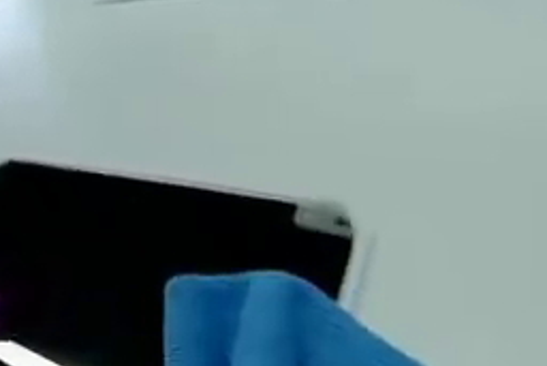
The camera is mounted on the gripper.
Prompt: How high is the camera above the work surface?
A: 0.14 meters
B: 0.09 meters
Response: A

